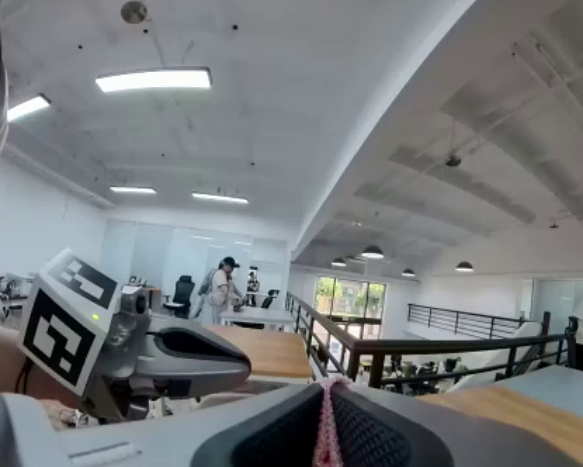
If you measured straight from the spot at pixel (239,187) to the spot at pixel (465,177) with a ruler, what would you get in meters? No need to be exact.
around 5.5 m

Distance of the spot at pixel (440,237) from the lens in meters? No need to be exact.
around 6.5 m

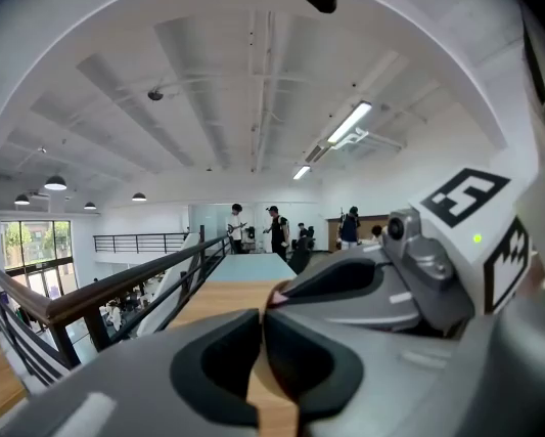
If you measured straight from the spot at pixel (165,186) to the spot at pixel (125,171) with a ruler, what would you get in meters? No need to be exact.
around 1.8 m

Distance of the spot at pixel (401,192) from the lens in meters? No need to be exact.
around 3.0 m

